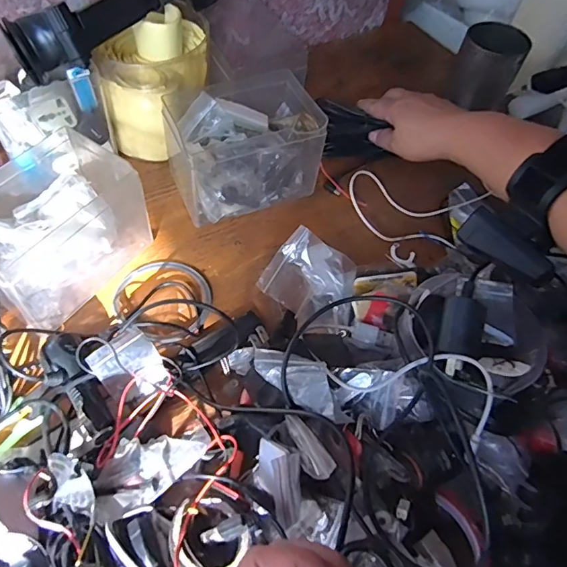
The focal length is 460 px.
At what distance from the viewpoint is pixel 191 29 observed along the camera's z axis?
1.533 feet

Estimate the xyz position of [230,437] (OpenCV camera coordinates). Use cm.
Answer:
(-3.7, 10.2, 31.0)

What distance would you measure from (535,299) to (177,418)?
0.329m

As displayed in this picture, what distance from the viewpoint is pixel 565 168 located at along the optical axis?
0.324m

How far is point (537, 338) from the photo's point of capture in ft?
1.167

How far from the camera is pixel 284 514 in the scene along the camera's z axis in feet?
0.959

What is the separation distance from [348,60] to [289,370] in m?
0.489

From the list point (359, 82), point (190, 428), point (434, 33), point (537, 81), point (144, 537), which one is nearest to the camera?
point (144, 537)

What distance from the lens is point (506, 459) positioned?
33.7 centimetres

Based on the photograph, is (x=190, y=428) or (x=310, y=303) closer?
(x=190, y=428)

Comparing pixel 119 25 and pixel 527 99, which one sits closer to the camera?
pixel 119 25

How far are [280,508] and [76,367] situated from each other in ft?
0.567

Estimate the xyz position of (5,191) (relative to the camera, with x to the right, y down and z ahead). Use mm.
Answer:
(-235, -78, 364)

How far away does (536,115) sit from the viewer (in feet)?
1.925

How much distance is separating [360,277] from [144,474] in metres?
0.235

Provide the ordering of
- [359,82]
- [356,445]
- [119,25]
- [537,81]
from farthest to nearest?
[359,82] > [537,81] > [119,25] > [356,445]

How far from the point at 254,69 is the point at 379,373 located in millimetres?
460

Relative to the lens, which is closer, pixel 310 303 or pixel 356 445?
pixel 356 445

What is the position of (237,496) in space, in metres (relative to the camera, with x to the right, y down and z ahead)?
(-0.031, 0.135, 0.298)

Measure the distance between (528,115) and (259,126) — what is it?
0.366m

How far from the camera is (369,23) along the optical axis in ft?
2.228

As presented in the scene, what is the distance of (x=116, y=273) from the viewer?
41.6 centimetres

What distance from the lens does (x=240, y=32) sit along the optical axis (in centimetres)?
56.8
